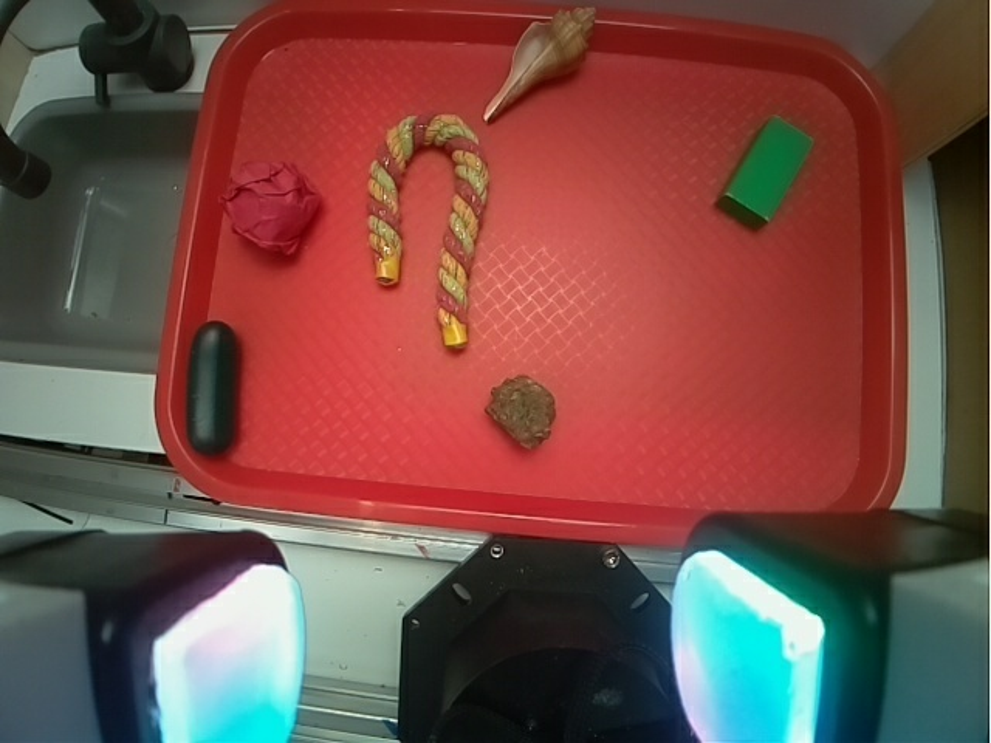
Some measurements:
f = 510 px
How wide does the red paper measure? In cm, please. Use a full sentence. The span of the red paper from edge to edge is 4.3 cm.
